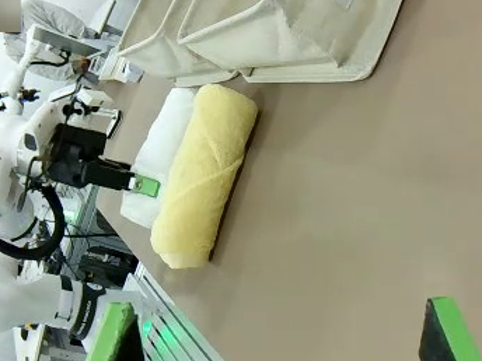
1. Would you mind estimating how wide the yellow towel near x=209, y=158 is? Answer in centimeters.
7.8
